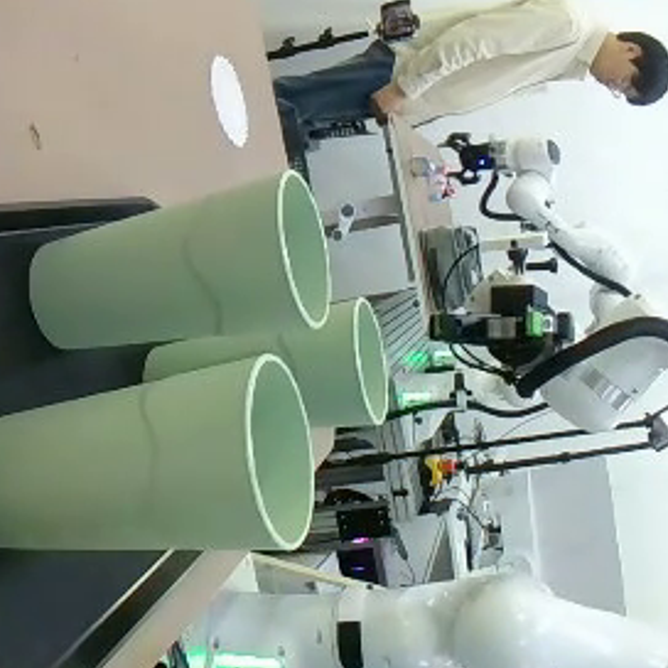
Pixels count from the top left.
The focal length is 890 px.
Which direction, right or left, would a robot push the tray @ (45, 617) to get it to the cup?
right
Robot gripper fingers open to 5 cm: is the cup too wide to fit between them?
Yes
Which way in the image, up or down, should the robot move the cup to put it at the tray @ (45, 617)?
down
